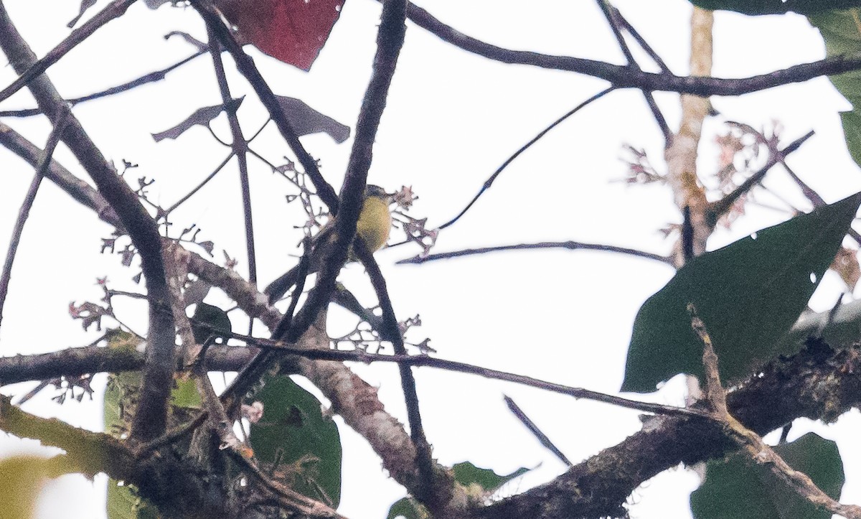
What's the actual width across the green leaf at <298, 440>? It's about 5.4 centimetres across.
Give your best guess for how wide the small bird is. It measures about 3.2 centimetres.
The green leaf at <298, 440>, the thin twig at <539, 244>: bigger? Probably the thin twig.
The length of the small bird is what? It's about 10.9 centimetres long.
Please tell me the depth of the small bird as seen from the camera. It's about 82.5 centimetres away.
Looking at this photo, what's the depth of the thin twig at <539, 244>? 85.0 centimetres.
